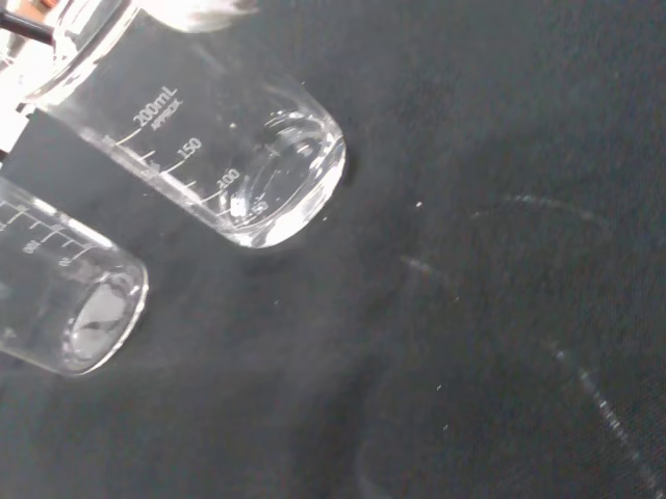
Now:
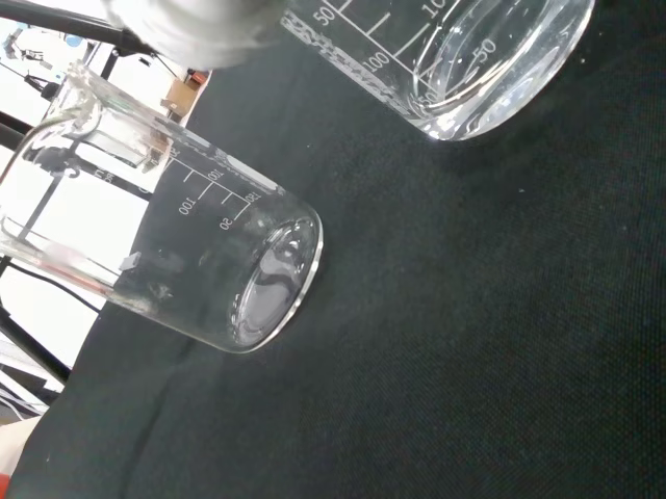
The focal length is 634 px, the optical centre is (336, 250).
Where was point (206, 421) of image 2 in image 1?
[35, 428]
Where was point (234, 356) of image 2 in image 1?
[63, 377]
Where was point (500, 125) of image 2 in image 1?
[277, 242]
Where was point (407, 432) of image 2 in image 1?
[183, 461]
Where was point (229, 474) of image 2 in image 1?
[52, 475]
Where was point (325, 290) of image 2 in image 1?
[143, 336]
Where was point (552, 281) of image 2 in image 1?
[282, 373]
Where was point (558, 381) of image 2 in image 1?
[271, 441]
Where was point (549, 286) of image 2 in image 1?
[280, 376]
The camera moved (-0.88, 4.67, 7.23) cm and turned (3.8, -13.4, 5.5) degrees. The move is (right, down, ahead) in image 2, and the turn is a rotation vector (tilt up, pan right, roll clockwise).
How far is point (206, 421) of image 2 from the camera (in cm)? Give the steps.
Match in image 1: (35, 428)
Lens distortion: small
Corrected for the turn = (35, 428) rotated by (-3.8, 13.4, -5.5) degrees = (216, 479)
Parallax in y = 479 - 421 = 58 px
Pixels from centre = 479 - 250 = 229 px
Depth = (focal length * move down - pixels from centre * move ahead) / parallax = (634 * 4.67 - 229 * 7.23) / 58 = (2960.78 - 1655.67) / 58 = 1305.11 / 58 = 22.5 cm
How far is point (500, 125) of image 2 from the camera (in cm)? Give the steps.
Match in image 1: (277, 242)
Lens distortion: small
Corrected for the turn = (277, 242) rotated by (-3.8, 13.4, -5.5) degrees = (427, 283)
Parallax in y = 283 - 125 = 158 px
Pixels from centre = 283 - 250 = 33 px
Depth = (focal length * move down - pixels from centre * move ahead) / parallax = (634 * 4.67 - 33 * 7.23) / 158 = (2960.78 - 238.59) / 158 = 2722.19 / 158 = 17.2 cm
